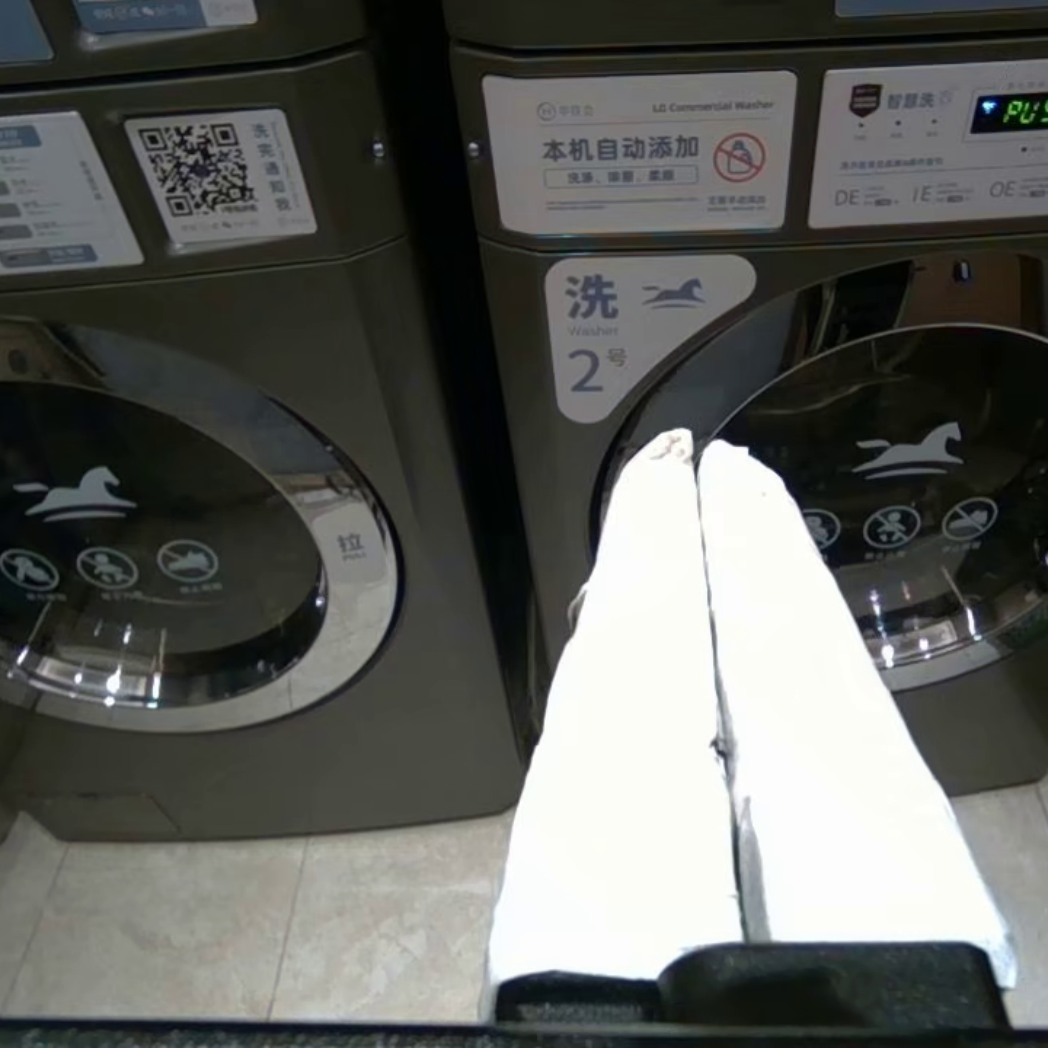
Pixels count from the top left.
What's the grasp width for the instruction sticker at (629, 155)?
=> 101 mm
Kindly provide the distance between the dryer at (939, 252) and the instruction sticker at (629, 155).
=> 234 mm
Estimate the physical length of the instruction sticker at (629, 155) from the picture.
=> 194 mm
